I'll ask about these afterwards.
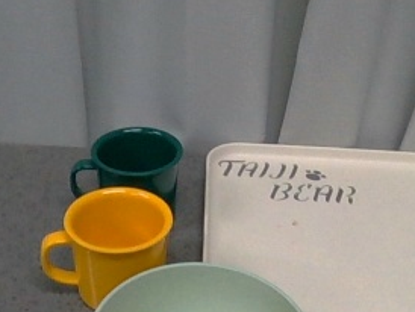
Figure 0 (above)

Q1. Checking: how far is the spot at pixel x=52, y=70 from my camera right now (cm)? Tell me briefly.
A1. Roughly 60.3 centimeters from the viewpoint.

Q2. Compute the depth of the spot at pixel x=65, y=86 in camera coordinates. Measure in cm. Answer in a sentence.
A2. It's about 61.1 centimeters away.

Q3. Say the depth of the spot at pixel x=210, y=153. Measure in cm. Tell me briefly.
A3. Estimated at 61.2 centimeters.

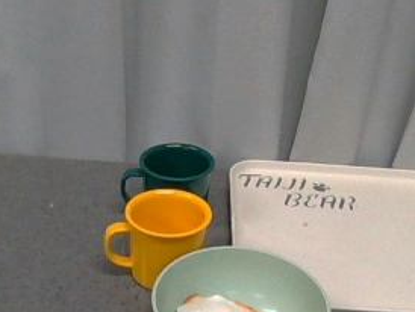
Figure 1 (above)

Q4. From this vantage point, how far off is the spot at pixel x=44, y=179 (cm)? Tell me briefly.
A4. Close to 70.6 centimeters.

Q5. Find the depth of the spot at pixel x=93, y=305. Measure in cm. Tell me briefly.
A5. Roughly 50.8 centimeters.

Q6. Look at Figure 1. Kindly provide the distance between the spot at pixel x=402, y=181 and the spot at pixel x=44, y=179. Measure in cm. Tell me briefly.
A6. ~42.8 centimeters

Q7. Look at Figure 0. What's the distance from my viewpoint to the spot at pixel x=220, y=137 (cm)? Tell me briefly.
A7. 63.4 centimeters or so.

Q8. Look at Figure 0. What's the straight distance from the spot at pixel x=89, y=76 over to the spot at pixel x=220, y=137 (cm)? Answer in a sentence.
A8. I get 14.5 centimeters.

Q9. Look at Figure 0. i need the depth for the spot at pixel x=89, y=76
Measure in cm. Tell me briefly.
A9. Roughly 61.6 centimeters from the viewpoint.

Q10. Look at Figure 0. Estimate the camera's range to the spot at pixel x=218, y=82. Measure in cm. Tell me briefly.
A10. Somewhere near 60.2 centimeters.

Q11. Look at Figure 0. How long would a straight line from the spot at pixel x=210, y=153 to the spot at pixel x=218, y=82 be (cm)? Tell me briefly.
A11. 7.0 centimeters

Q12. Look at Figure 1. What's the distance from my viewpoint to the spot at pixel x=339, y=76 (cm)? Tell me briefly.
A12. 69.0 centimeters.

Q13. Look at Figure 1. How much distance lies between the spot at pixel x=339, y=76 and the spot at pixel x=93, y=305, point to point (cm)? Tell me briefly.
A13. Close to 37.2 centimeters.

